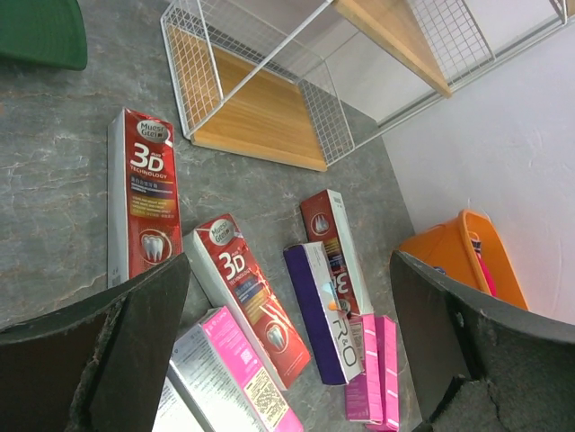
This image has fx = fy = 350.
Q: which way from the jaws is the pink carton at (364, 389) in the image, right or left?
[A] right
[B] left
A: [A] right
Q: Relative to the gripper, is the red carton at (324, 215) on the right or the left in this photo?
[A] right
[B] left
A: [A] right
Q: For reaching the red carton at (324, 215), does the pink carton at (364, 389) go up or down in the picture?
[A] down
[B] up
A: [B] up
